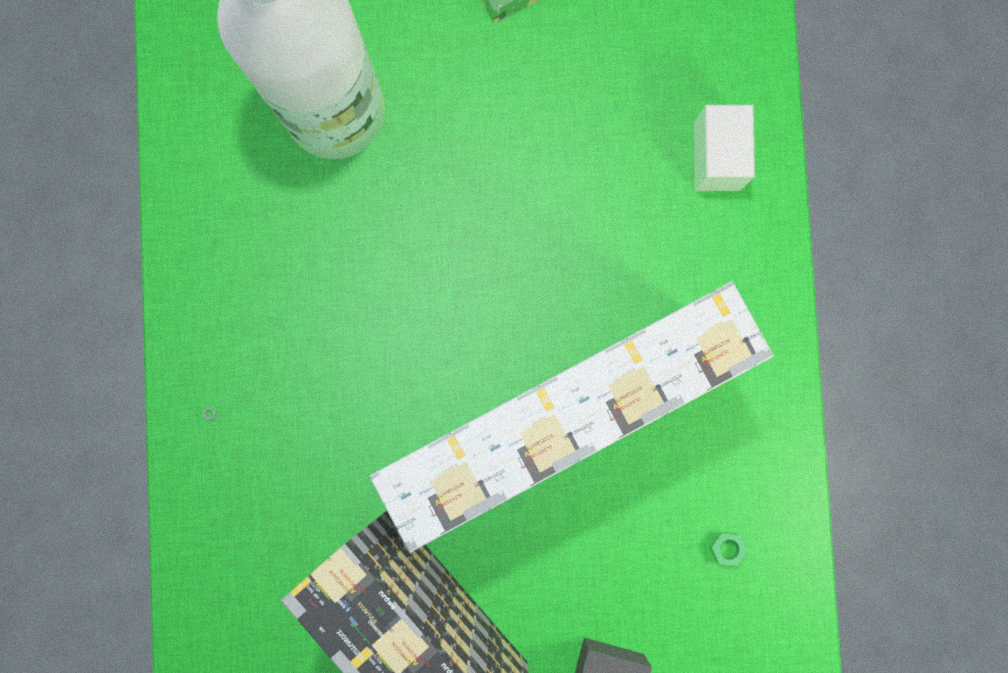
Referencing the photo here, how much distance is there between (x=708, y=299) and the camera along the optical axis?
0.786 metres

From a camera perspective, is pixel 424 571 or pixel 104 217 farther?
pixel 104 217

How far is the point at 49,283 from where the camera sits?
1846 millimetres

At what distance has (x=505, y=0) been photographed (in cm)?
96.8

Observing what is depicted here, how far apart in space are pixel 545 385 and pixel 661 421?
228 millimetres

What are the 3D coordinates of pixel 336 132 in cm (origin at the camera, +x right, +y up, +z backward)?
(-13.3, 16.2, -91.1)

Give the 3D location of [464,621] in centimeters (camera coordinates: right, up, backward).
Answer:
(-2.9, -20.8, -84.1)

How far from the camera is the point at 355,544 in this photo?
27.91 inches

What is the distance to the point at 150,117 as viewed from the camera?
99.7cm

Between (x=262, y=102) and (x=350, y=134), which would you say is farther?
(x=262, y=102)

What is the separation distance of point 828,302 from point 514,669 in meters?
1.142

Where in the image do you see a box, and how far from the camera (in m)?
[570, 416], 0.780 m

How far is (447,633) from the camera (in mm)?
748

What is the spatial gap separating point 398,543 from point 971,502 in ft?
4.187

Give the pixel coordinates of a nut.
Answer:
[737, 554]

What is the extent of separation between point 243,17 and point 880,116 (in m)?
1.389

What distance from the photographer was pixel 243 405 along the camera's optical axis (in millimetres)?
979

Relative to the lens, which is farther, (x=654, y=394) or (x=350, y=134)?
(x=350, y=134)

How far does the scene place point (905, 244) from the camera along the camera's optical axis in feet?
6.076
